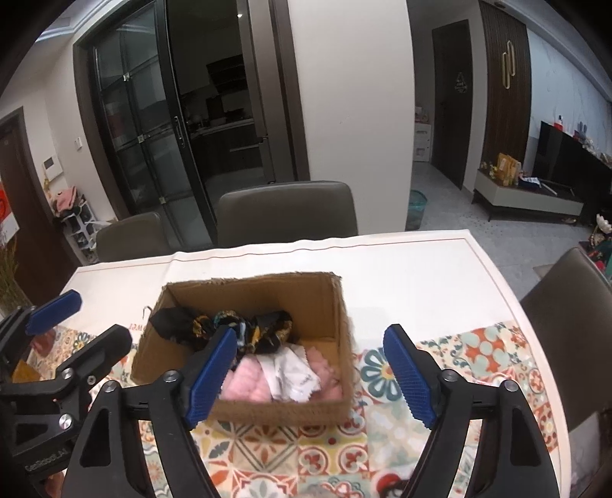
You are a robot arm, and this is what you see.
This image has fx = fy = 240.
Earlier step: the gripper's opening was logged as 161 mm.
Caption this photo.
Robot grippers reach over a dining table towards an open box of crumpled fabric items.
Depth to the spot at pixel (483, 233), please. I need it in feet. Round it.
5ft
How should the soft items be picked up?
Pinch a fold of the fabric gently and lift it straight up so it doesn't snag on its neighbours.
So how far away from us is the spot at pixel (248, 163) in this picture in feet? Round it.
10ft
From where this photo was taken, how far away is the white cloth at (290, 371) in feet? Round it.
1ft
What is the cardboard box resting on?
The covered table
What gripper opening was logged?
The logged gripper opening was 161 mm.
Measure the spot at pixel (219, 102) to the spot at pixel (370, 226), straight line. I need it in feet. Round it.
10ft
